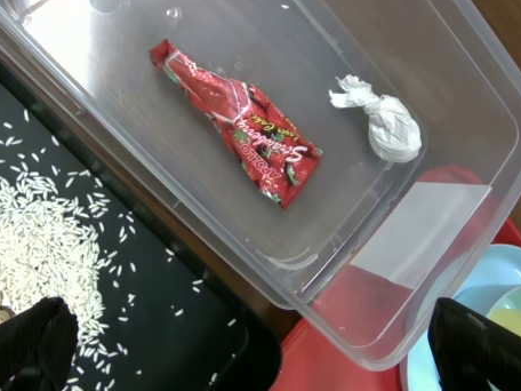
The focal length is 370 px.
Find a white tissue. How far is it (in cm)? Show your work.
Position in the image: (395, 143)
Edge pixels: (344, 78), (414, 156)
Apparent span = sqrt((414 - 344)**2 + (156 - 78)**2) = 105 px
True span ~ 7.8 cm
Depth = focal length * true span / apparent span = 370 * 7.8 / 105 = 27.5 cm
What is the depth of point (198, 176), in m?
0.26
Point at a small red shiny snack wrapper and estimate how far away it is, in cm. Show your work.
Position in the image: (279, 157)
Edge pixels: (162, 42), (304, 185)
Apparent span = sqrt((304 - 162)**2 + (185 - 42)**2) = 202 px
True span ~ 13.5 cm
Depth = focal length * true span / apparent span = 370 * 13.5 / 202 = 24.7 cm
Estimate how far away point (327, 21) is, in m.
0.28
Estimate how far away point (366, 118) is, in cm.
29.3
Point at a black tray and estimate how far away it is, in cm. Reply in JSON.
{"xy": [182, 346], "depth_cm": 24.7}
